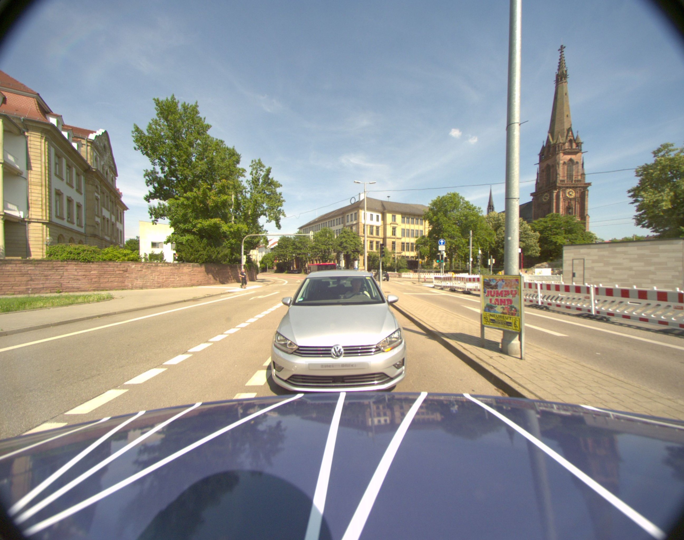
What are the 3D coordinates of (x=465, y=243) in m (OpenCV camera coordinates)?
(28.19, -6.81, 55.46)

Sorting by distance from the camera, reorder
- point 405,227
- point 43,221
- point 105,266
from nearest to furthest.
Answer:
point 105,266, point 43,221, point 405,227

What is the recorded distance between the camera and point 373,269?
6827 centimetres

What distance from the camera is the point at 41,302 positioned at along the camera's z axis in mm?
11205

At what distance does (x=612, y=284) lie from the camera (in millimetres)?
11433

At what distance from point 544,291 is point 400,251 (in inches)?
2583

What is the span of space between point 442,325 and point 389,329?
386 centimetres

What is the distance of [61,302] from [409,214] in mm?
76336

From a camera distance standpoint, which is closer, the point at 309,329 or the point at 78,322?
the point at 309,329

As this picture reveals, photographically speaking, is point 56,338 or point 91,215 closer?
point 56,338

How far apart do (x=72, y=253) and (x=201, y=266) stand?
8.96m

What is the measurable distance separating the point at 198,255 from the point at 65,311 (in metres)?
14.5

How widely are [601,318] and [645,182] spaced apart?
175 ft

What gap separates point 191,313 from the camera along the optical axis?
1009cm

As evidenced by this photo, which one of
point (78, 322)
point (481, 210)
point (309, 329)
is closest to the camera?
point (309, 329)

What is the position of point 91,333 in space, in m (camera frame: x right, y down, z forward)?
(-7.46, 1.80, 7.11)

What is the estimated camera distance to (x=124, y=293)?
16.9 meters

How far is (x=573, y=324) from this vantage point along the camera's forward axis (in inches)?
296

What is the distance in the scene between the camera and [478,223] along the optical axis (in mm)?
54009

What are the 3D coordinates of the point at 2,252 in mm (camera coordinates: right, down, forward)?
(-28170, -1620, 19863)

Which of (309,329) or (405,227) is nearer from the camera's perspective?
(309,329)

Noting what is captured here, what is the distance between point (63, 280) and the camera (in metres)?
16.0

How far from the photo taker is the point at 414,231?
254ft
